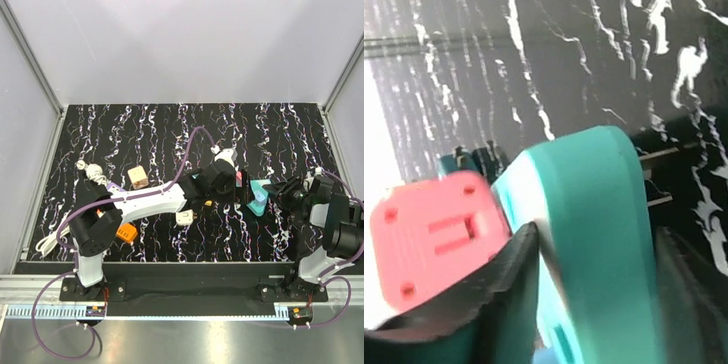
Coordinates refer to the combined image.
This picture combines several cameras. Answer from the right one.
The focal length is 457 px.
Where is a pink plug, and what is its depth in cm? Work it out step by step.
Pixel: (435, 229)
Edge pixels: (376, 262), (495, 202)
Apparent span = sqrt((495 - 376)**2 + (262 - 202)**2) = 133 px
Real span ~ 5.8 cm
Distance = focal length * real span / apparent span = 457 * 5.8 / 133 = 19.9 cm
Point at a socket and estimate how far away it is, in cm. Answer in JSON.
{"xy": [598, 264], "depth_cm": 13.0}
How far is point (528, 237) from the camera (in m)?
0.128
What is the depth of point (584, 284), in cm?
13.1
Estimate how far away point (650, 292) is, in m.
0.134
